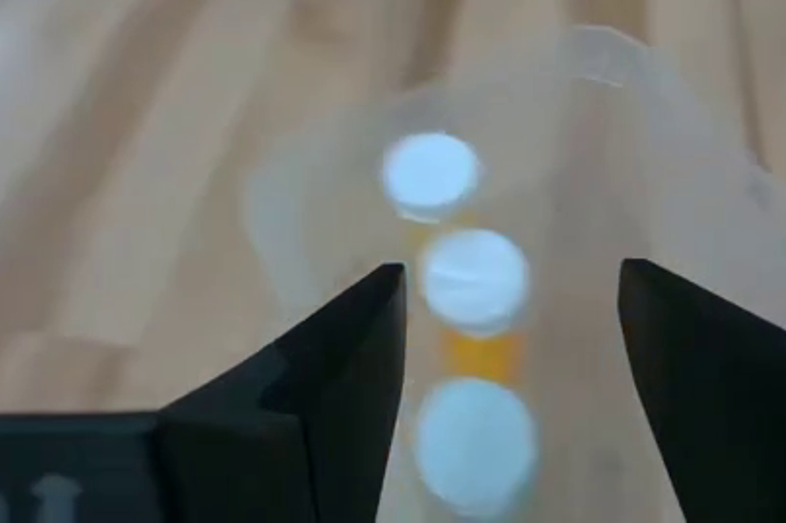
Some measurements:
- the round white cap seen at (x=473, y=263) physical width: 1.0 inches
- camera depth of the round white cap seen at (x=473, y=263): 6.1 inches
